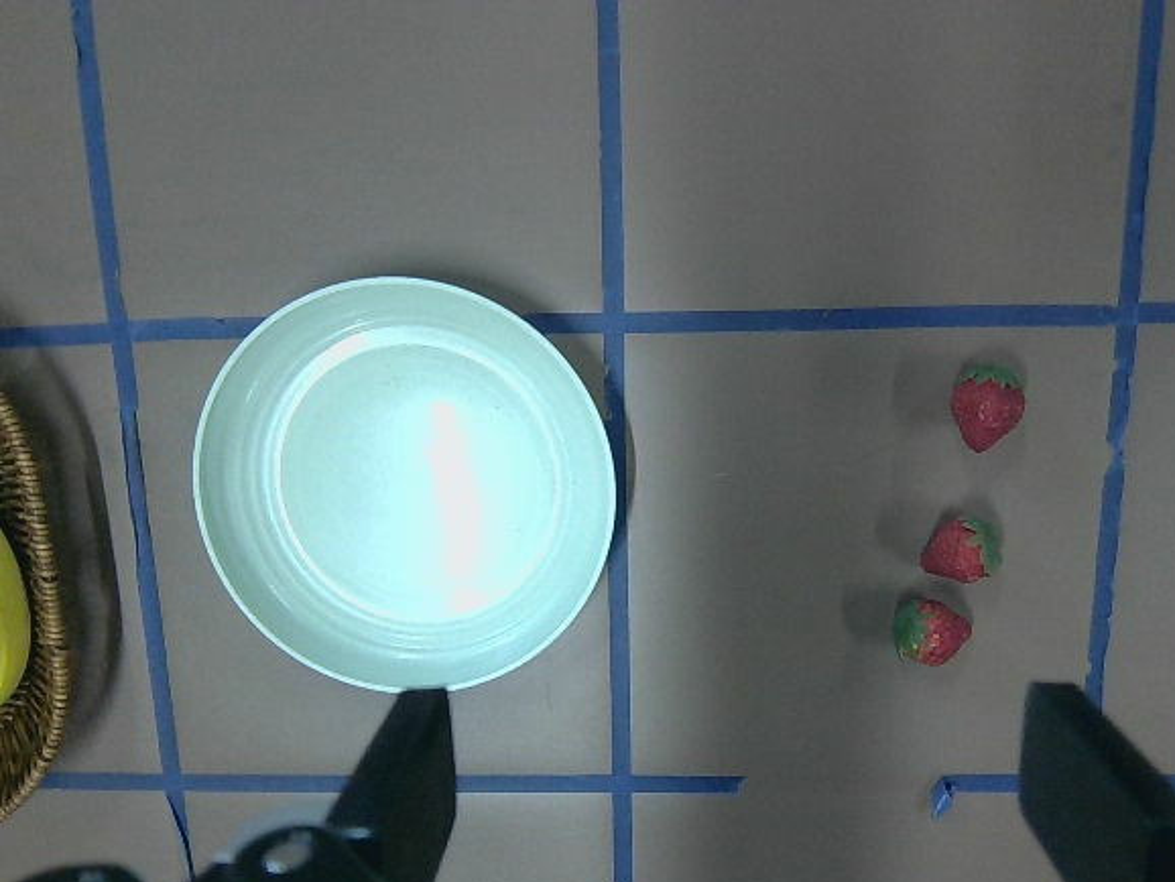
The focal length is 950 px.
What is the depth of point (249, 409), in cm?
44.7
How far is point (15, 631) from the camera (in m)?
0.454
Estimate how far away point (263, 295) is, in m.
0.450
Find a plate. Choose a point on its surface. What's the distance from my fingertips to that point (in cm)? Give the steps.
Where the fingertips would meet: pixel (735, 715), depth ≈ 15.9 cm
Plate: pixel (403, 472), depth ≈ 46.0 cm
Ahead = object depth − fingertip depth = 46.0 − 15.9 = 30.1 cm
Right of the fingertips ≈ -13.9 cm
Down from the fingertips ≈ -4.4 cm
Total distance = √(ahead² + right² + down²) = √(30.1² + (-13.9)² + (-4.4)²) = 33.4 cm
